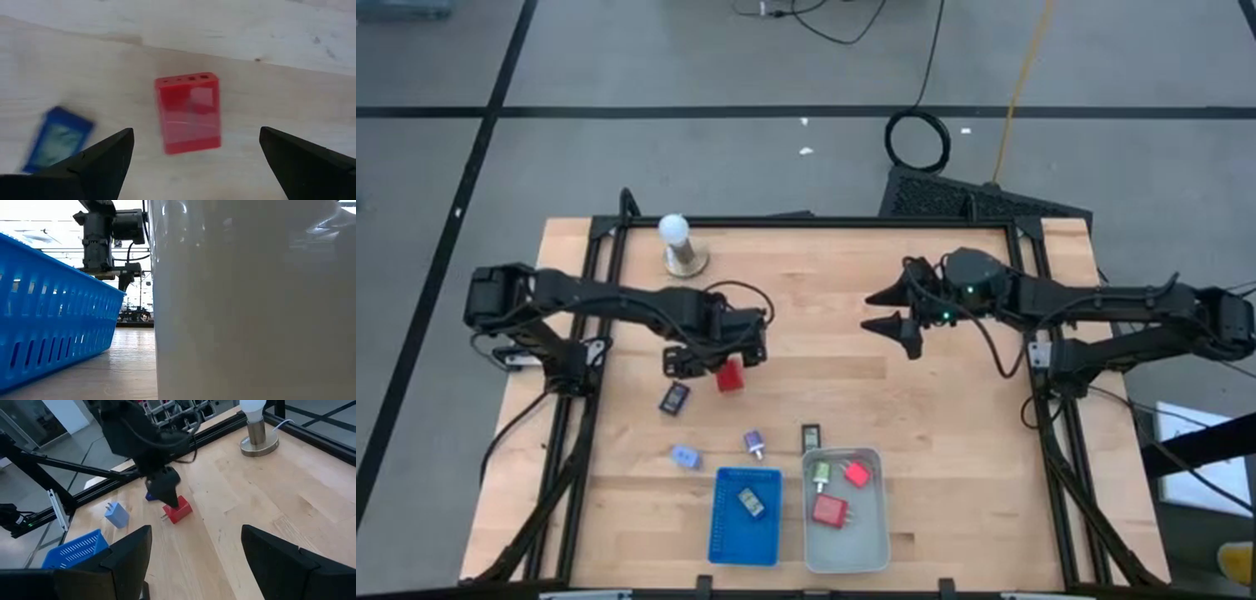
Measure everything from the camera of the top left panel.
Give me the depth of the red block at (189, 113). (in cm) 12.5 centimeters
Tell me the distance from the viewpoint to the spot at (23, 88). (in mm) 136 millimeters
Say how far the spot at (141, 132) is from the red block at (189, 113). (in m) 0.057 meters
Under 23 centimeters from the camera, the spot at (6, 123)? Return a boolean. true
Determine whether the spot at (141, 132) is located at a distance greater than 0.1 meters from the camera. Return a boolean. true
